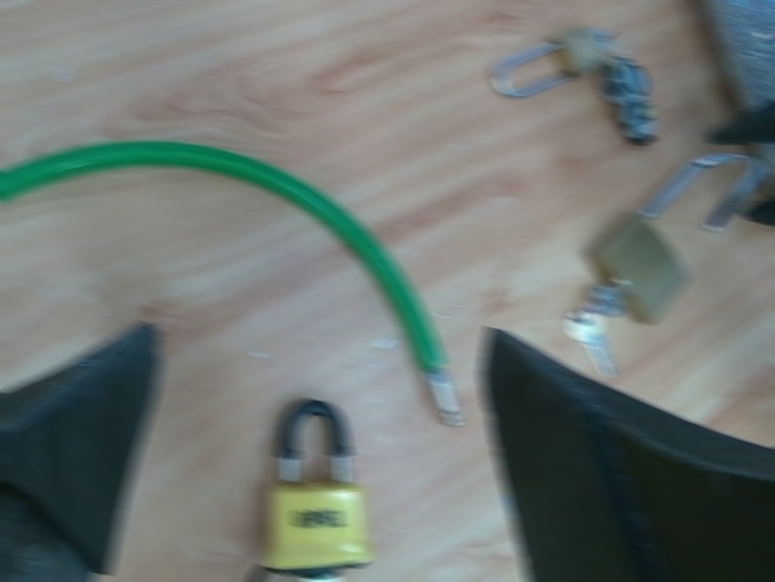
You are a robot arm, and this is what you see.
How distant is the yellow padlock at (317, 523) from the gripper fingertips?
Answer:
0.150 meters away.
